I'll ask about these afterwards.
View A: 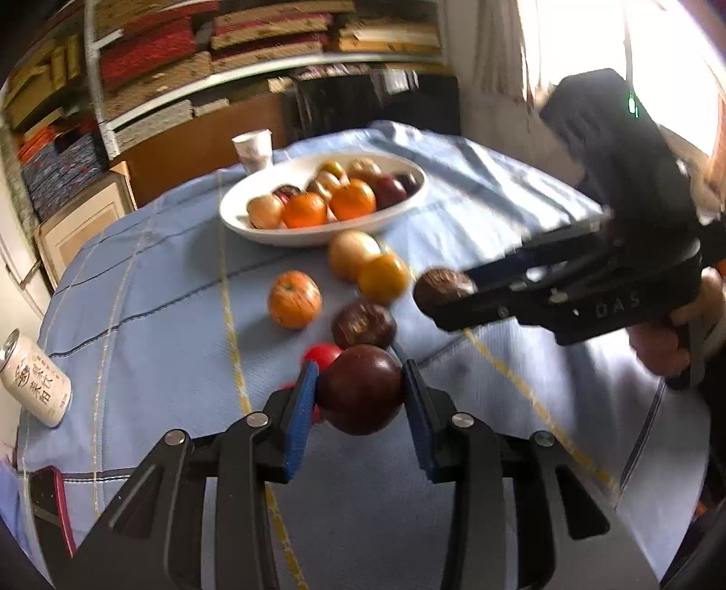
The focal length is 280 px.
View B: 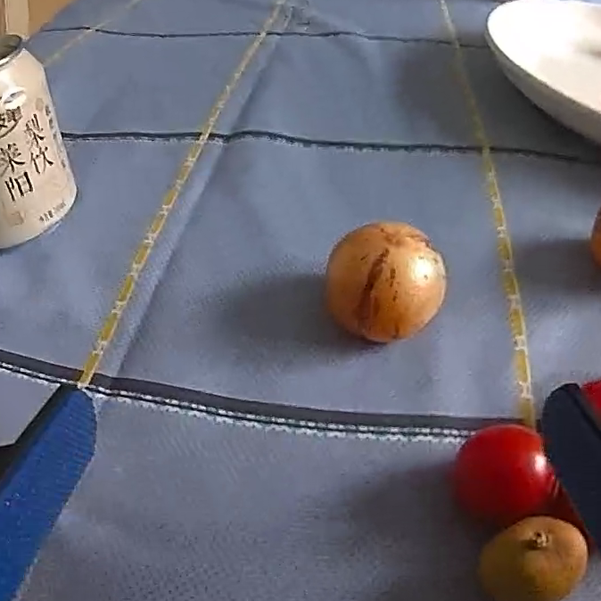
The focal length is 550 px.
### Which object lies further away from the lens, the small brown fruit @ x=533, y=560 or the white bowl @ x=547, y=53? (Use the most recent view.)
The white bowl, I'd say.

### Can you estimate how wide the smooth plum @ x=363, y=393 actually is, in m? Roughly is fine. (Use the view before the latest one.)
0.04 meters or so.

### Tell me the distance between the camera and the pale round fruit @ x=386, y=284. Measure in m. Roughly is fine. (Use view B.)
That's 0.18 meters.

